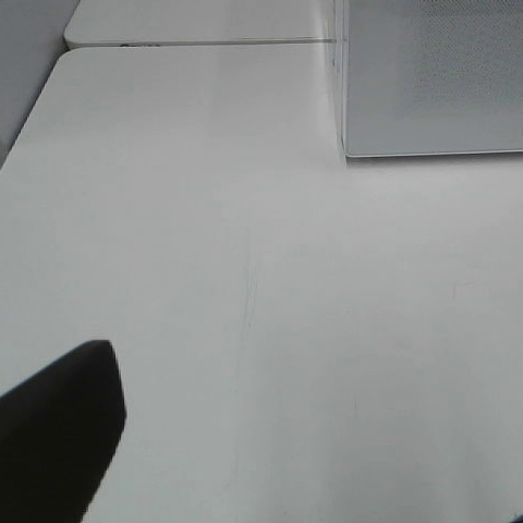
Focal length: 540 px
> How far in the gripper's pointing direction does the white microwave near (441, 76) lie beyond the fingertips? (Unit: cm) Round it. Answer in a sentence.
Along where the gripper points, the separation between its tips and the white microwave near (441, 76) is 40 centimetres.
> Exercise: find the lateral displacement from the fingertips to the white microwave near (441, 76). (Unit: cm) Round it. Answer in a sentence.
The arm's lateral step to align the jaws with the white microwave near (441, 76) is 10 centimetres to the right.
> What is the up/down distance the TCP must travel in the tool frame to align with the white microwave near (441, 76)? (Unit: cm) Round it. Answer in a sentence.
In the tool frame, the up-or-down offset from the tool line to the white microwave near (441, 76) is 4 centimetres up.
